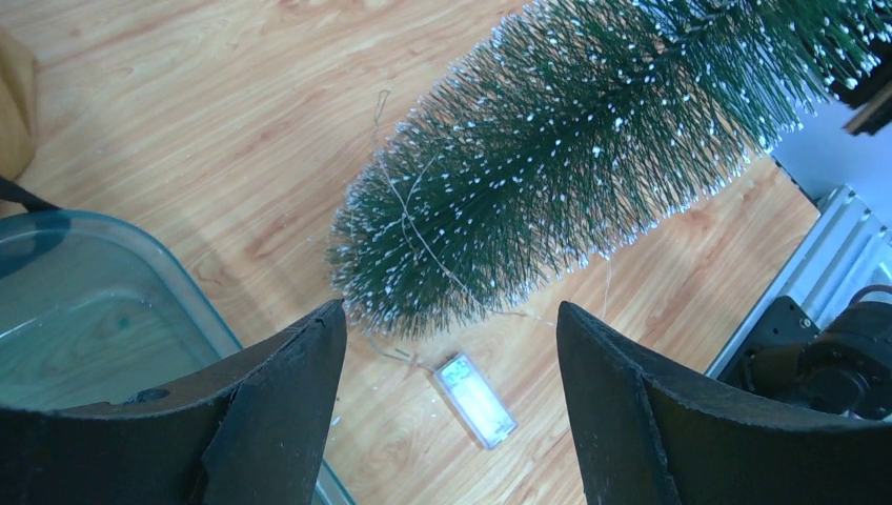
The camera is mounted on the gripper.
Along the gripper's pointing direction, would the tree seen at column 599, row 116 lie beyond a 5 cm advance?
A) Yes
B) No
A
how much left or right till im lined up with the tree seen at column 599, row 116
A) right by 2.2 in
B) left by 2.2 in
A
